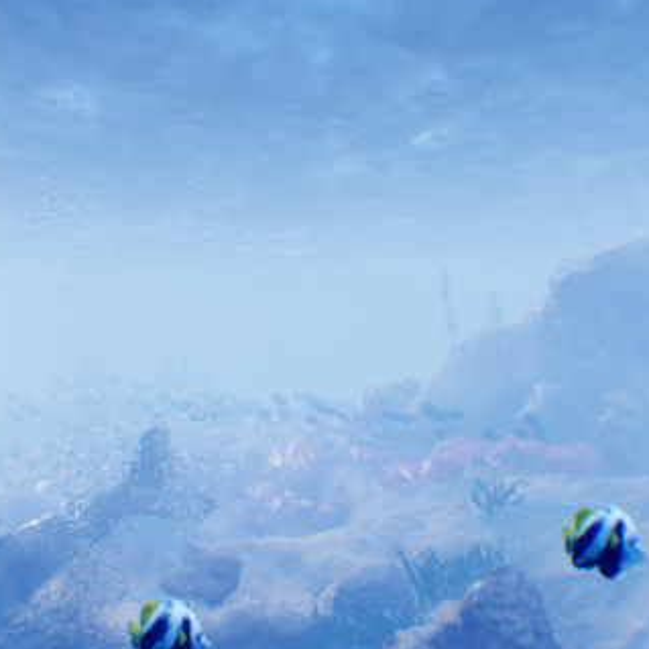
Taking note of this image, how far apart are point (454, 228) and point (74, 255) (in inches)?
1061

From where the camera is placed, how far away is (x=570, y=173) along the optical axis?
97.1 feet

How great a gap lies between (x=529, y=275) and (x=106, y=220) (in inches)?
1982

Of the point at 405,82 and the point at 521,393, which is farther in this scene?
the point at 521,393

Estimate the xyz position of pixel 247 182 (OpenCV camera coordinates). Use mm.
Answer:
(-3501, -6122, 28070)

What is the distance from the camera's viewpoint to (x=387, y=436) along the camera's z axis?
80.0ft

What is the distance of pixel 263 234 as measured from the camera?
4130cm

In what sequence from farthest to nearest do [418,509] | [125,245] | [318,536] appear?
[125,245] > [418,509] > [318,536]

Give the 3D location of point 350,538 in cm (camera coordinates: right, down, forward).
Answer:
(55, 533, 1629)

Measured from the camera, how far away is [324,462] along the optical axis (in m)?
25.0

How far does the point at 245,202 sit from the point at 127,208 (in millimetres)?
6027

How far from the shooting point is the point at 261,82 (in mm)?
17695

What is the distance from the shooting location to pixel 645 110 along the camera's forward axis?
22065 millimetres

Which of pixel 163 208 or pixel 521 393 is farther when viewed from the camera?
pixel 163 208

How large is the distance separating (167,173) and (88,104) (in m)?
7.76

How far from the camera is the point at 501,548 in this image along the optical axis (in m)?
14.7

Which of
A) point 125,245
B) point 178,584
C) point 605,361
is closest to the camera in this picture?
point 178,584

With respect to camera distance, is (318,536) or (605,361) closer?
(318,536)

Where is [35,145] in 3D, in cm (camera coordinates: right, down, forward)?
(-1011, -622, 2160)

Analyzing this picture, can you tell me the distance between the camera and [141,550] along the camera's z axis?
22.6 metres

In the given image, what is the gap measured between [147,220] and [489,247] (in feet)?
87.0

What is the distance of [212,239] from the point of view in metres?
42.0

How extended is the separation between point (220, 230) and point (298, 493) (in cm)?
2070
